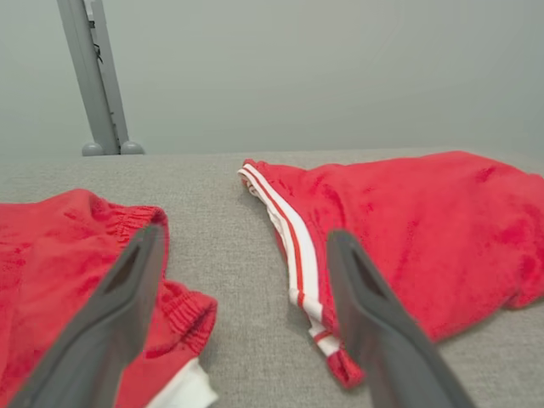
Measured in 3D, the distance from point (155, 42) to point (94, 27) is 94 millimeters.
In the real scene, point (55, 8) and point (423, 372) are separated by 724 millimeters, point to point.
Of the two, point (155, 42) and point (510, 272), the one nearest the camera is point (510, 272).
